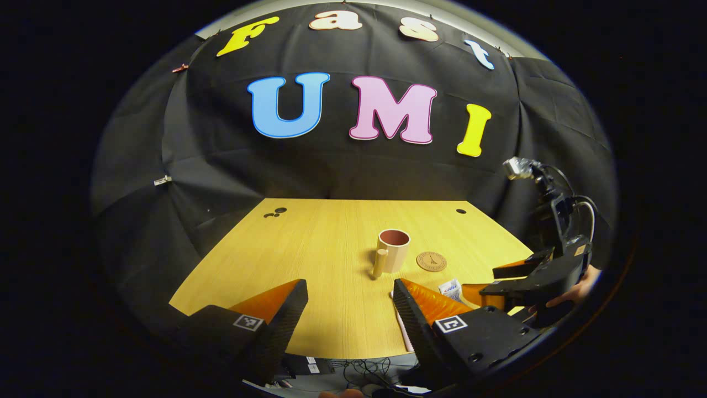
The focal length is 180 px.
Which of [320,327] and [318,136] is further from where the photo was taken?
[318,136]

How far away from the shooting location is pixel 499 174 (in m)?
0.722

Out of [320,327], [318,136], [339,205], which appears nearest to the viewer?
[320,327]

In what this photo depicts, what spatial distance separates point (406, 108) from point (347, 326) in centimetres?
79.6

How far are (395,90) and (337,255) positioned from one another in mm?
698

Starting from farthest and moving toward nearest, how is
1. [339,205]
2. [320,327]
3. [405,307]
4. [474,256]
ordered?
1. [339,205]
2. [474,256]
3. [320,327]
4. [405,307]

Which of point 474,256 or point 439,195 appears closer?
point 474,256

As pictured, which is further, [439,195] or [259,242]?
[439,195]

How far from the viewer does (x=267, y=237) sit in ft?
1.711

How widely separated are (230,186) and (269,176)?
20.4 cm

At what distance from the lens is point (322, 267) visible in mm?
425

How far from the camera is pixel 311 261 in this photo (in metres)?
0.443

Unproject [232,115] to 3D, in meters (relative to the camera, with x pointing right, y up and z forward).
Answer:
(-0.497, 0.411, 0.521)

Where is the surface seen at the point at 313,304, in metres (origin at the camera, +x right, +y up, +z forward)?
(-0.083, -0.241, 0.310)

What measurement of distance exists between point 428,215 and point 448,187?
0.714 ft

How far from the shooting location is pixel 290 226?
60.4 cm

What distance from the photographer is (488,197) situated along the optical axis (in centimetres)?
80.0

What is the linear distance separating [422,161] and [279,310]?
770mm

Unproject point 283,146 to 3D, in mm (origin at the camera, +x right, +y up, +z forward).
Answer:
(-290, 269, 661)

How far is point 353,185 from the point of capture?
2.545 feet

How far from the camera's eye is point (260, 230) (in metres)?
0.557

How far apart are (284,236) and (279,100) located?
1.883ft

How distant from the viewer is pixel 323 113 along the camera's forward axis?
1.946 feet
